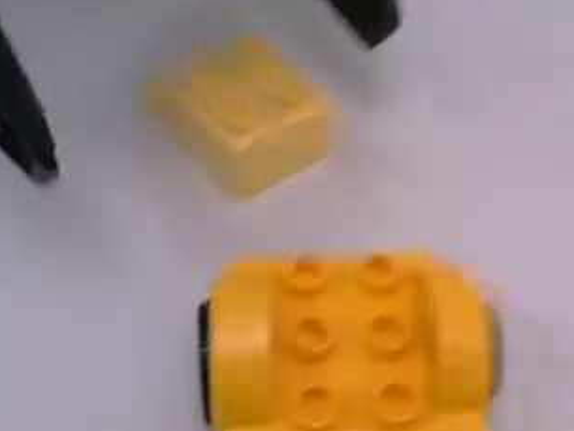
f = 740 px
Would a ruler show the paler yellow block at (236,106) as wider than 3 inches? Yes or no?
no
